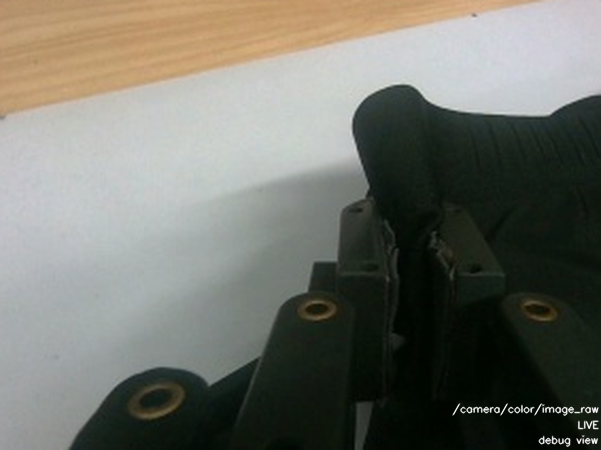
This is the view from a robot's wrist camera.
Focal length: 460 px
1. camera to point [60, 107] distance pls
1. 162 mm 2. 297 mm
1
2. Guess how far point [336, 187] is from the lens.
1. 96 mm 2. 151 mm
2
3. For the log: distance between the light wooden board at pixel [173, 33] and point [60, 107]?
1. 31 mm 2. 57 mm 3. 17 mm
2
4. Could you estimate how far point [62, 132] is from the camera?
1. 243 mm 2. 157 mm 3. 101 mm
2
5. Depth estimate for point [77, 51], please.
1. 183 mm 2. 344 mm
1
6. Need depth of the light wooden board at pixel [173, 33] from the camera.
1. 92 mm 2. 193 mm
2
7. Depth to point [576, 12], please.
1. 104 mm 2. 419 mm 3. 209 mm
3
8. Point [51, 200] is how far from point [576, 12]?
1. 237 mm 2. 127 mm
1
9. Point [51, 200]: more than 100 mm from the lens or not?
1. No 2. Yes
2
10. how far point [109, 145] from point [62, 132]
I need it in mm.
16 mm
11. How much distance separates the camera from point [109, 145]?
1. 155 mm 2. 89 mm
1
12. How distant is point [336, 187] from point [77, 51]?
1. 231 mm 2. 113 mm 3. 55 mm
2
